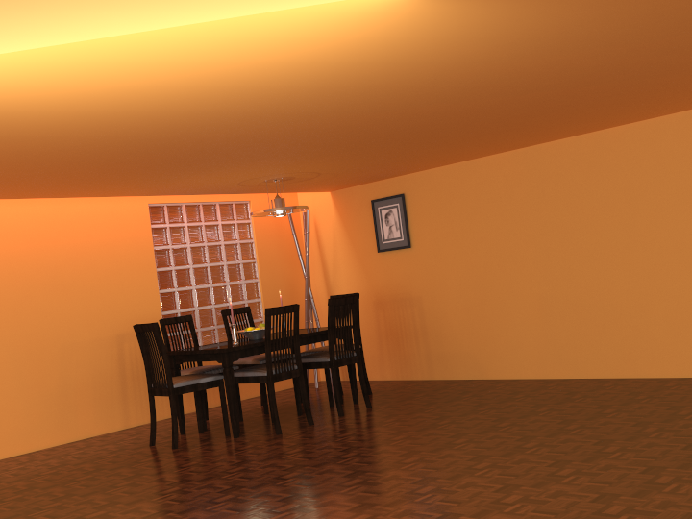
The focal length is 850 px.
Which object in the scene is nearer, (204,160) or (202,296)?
(204,160)

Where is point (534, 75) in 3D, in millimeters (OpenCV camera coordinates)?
(836, -816, 3817)

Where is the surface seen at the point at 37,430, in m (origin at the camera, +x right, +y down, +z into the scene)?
(-2.16, 1.20, 5.89)

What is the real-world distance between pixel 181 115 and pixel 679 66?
2.33m

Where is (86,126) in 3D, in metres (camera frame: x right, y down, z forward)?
(-1.11, -0.57, 3.62)

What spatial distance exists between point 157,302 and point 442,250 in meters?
2.32

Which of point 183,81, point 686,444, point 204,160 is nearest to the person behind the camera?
point 183,81

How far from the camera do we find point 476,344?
6753mm

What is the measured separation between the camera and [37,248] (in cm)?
604

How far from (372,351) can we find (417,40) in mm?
4788

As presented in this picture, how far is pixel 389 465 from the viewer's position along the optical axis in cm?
413

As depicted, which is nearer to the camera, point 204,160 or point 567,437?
point 567,437

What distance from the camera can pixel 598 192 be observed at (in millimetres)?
5975

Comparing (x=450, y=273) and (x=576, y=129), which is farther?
(x=450, y=273)

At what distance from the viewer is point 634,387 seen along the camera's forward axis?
18.1ft

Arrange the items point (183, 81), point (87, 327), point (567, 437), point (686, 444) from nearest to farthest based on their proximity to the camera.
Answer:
1. point (183, 81)
2. point (686, 444)
3. point (567, 437)
4. point (87, 327)

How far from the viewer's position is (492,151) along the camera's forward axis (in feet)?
20.7

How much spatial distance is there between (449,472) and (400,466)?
310mm

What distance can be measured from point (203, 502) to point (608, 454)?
6.03 ft

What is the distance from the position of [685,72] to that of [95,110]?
2.81 m

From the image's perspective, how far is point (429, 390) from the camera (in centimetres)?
648

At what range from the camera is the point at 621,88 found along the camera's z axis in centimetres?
444

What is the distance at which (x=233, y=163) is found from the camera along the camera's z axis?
5245 millimetres
